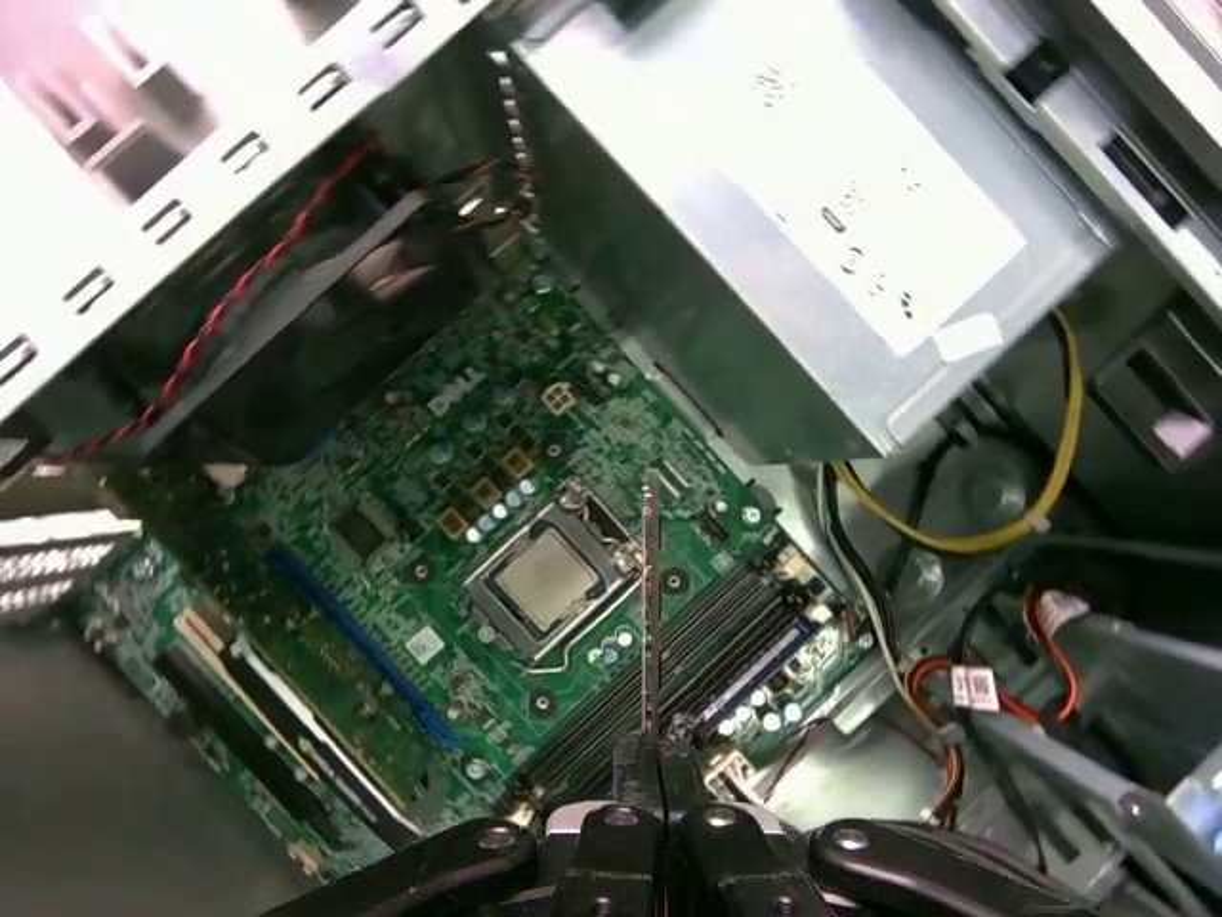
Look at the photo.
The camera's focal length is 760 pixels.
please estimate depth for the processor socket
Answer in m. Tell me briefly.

About 0.314 meters from the camera.

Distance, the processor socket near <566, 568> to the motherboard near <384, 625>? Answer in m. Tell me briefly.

Approximately 0.081 meters.

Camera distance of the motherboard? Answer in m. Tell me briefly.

Roughly 0.318 meters.

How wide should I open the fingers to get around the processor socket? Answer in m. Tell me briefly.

Just about 0.066 meters.

